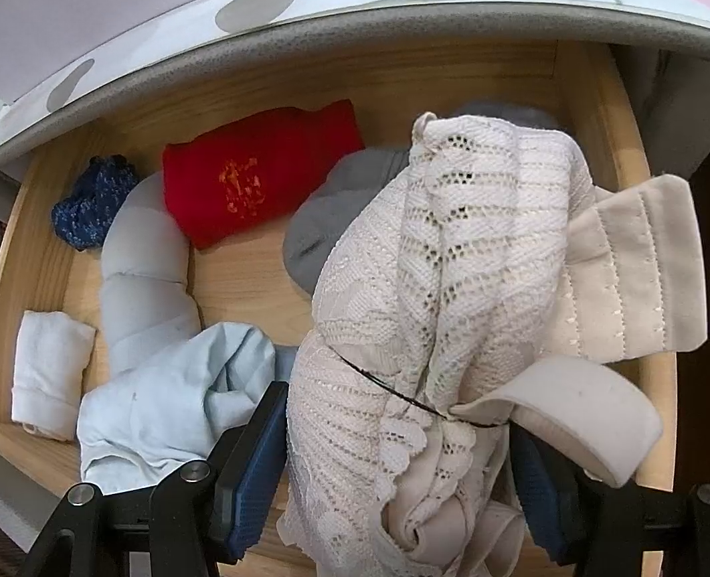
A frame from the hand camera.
Out of the wooden drawer at pixel (629, 150) and the spot at (360, 92), the one further from the camera is the spot at (360, 92).
Looking at the red garment at pixel (261, 171) and the spot at (502, 175), what sits nearer the lens is the spot at (502, 175).
The distance separating the spot at (282, 432) and the spot at (85, 154) is roughly 13 in.
